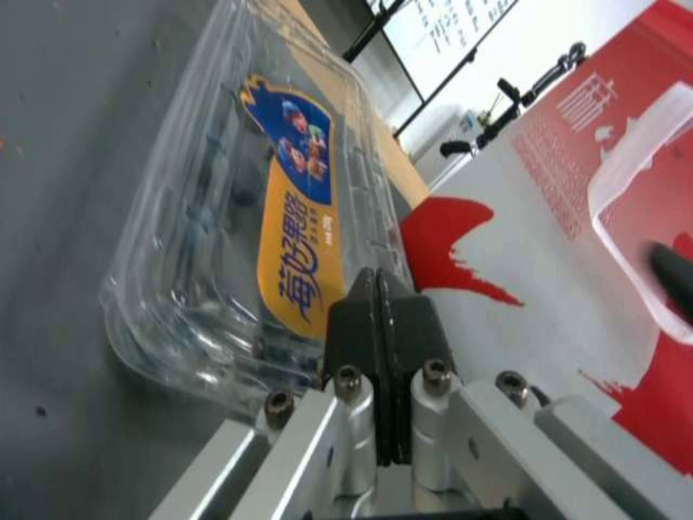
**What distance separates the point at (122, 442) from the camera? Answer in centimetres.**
9.6 cm

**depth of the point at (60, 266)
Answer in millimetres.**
102 mm

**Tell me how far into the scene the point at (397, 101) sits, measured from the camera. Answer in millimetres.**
3037 mm

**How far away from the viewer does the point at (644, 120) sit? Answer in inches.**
9.8 in

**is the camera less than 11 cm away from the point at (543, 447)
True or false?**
true

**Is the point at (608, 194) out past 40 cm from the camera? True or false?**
false

